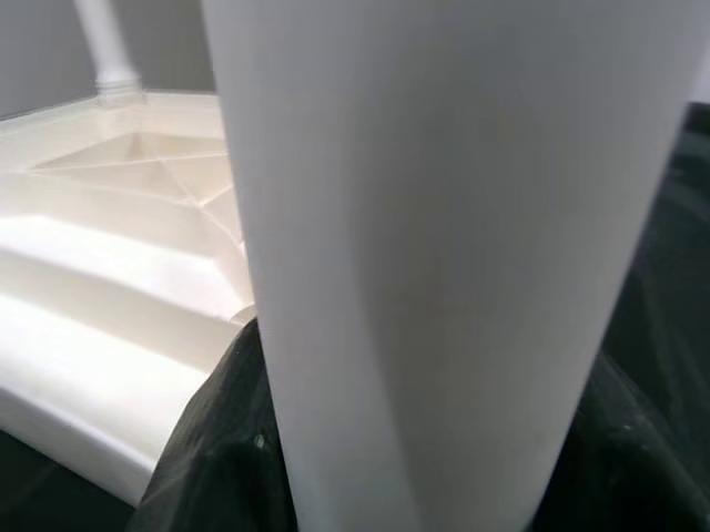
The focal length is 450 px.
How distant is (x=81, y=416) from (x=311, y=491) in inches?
4.18

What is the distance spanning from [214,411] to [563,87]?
55mm

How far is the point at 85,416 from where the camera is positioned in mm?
133

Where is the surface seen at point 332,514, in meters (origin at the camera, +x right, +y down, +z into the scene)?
(-0.003, 0.034, 0.060)

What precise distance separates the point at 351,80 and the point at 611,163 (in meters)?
0.029

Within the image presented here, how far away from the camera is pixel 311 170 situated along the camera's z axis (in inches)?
1.91

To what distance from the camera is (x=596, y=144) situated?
0.046 m

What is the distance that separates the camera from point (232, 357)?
6.7 cm

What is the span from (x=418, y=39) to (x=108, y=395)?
0.145 meters

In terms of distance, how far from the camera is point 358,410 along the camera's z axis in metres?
0.053

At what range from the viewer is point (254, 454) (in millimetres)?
55

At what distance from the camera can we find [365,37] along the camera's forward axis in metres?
0.041

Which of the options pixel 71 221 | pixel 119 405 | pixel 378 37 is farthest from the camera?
pixel 71 221

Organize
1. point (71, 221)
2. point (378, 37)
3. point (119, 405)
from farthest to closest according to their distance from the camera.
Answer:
1. point (71, 221)
2. point (119, 405)
3. point (378, 37)

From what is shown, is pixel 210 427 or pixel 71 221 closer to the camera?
pixel 210 427

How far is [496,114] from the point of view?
0.043 meters

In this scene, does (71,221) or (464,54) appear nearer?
(464,54)

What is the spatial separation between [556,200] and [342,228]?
2.3 cm

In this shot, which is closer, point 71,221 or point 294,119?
point 294,119

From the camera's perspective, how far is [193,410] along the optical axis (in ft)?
0.200

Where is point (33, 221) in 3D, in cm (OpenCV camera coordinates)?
(-19.2, -2.3, 26.5)

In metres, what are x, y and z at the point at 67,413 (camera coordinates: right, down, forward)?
(-0.087, 0.047, 0.134)

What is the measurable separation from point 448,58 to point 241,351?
0.160 feet
